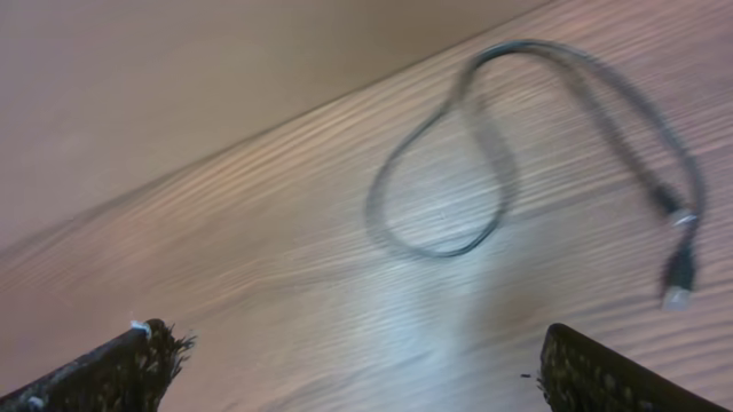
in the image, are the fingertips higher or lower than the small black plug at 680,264 Lower.
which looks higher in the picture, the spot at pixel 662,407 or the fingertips The fingertips.
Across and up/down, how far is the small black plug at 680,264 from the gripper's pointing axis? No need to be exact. Right by 23 centimetres; down by 8 centimetres.
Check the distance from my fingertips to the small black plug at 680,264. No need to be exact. 28 centimetres.
